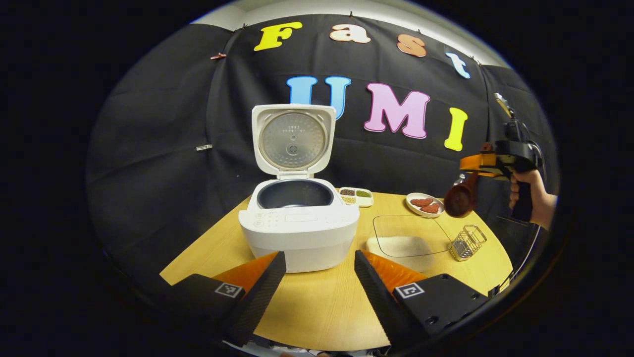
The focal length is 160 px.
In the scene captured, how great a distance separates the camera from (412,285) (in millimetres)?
62

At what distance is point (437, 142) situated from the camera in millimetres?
639

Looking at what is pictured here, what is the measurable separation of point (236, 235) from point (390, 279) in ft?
1.539

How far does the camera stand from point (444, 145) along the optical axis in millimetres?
632

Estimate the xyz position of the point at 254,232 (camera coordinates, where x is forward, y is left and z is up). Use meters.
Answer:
(0.227, 0.101, -0.091)

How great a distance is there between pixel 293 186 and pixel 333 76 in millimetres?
660

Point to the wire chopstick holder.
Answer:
(468, 242)

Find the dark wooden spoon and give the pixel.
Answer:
(459, 199)

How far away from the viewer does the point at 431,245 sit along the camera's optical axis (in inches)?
15.30

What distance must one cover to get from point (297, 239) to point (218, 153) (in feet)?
2.831

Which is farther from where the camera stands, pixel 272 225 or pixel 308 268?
pixel 308 268

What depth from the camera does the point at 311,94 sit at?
0.694 m

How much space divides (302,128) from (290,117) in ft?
0.167

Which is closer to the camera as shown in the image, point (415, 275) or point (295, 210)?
point (415, 275)

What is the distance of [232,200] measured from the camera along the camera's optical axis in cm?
93.5

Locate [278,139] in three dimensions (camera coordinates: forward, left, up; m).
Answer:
(0.438, 0.116, 0.145)

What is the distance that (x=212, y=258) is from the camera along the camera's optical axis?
0.311 meters

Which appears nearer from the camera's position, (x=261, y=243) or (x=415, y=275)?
(x=415, y=275)

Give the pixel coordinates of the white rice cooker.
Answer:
(297, 225)

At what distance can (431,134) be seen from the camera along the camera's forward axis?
0.634 m
